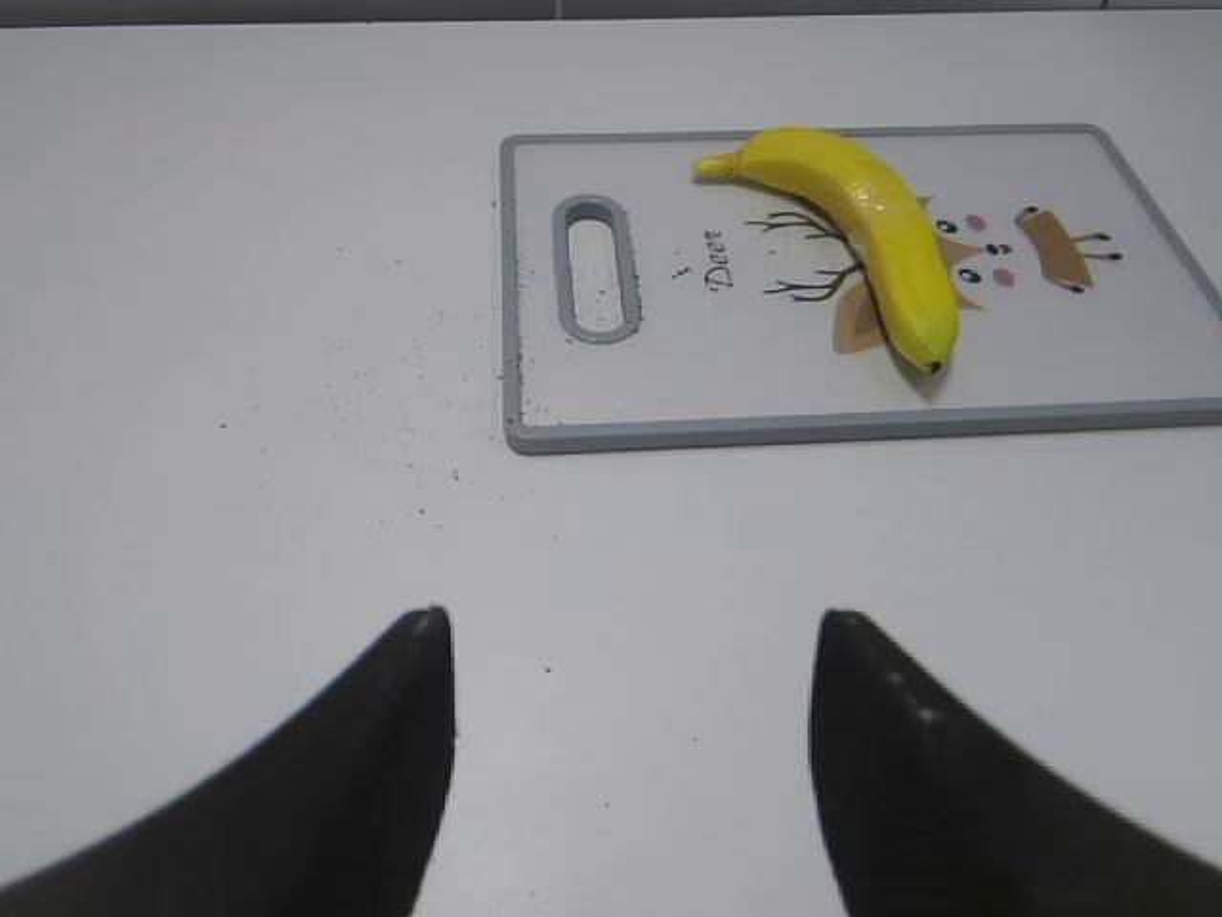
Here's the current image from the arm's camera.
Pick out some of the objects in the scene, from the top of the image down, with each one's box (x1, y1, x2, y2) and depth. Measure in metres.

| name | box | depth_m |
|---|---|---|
| gray cutting board | [502, 126, 1222, 453] | 0.466 |
| yellow banana | [695, 128, 959, 373] | 0.456 |

